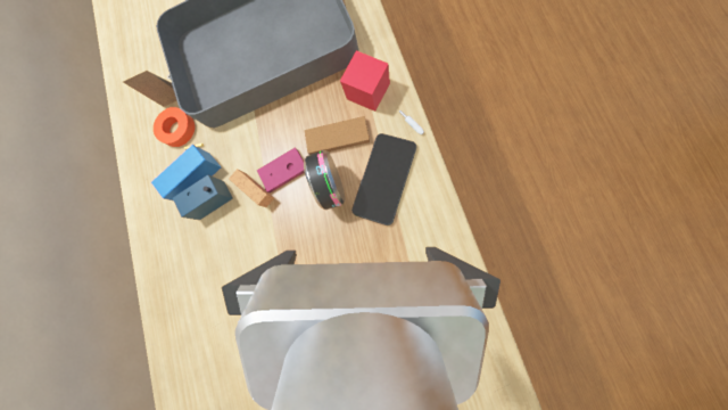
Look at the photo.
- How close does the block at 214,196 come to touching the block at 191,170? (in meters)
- 0.010 meters.
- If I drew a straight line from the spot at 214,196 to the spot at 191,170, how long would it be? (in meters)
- 0.059 meters.
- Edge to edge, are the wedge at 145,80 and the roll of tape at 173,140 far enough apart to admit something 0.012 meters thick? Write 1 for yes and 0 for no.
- 1
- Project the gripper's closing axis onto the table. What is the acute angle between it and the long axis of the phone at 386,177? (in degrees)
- 70°.
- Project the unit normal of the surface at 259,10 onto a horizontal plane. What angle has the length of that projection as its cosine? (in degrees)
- 90°.
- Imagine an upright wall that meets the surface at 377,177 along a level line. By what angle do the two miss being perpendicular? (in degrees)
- 0°.
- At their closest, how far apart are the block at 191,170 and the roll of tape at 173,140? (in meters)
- 0.048 meters.
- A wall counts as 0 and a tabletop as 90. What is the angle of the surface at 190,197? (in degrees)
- 89°.
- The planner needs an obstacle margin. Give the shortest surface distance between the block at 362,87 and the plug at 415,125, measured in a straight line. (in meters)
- 0.037 meters.
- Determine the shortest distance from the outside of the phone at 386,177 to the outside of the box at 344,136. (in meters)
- 0.008 meters.
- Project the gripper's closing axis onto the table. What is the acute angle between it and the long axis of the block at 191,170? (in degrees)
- 41°.
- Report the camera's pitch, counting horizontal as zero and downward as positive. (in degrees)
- 78°.
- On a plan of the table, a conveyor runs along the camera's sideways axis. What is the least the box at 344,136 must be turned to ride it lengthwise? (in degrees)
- 10°.
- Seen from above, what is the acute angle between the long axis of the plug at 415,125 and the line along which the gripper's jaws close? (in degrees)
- 50°.
